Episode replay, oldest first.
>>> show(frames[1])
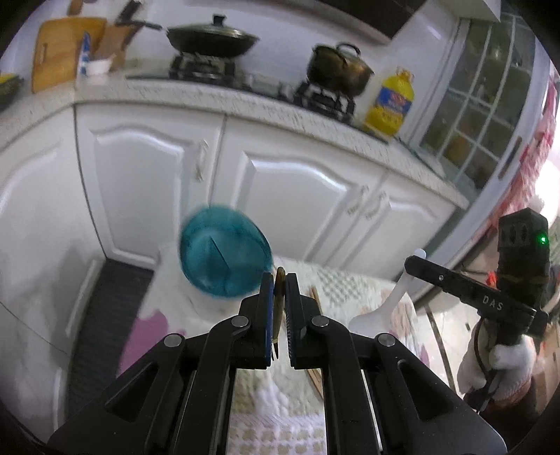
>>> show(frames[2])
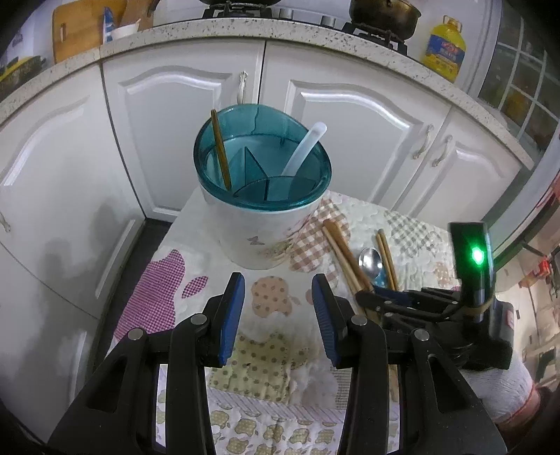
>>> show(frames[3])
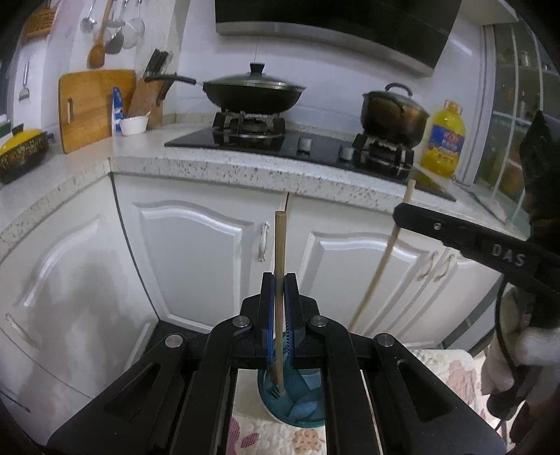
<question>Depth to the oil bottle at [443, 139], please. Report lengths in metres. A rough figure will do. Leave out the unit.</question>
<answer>0.64</answer>
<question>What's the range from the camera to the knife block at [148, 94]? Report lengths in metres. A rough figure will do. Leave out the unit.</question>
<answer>0.58</answer>
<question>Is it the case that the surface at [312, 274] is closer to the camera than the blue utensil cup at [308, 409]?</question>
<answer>No</answer>
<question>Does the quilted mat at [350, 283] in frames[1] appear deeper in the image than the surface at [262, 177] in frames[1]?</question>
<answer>No</answer>
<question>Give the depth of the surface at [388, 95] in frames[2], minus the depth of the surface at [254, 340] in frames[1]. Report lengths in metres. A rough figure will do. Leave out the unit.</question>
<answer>0.28</answer>
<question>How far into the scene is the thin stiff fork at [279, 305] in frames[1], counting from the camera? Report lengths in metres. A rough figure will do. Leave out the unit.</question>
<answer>0.12</answer>
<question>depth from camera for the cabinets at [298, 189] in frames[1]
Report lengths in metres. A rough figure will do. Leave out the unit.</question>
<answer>0.57</answer>
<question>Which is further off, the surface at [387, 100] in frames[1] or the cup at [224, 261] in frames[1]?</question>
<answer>surface at [387, 100] in frames[1]</answer>
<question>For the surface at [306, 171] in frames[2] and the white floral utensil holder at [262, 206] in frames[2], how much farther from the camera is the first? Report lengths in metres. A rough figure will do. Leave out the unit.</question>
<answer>0.05</answer>
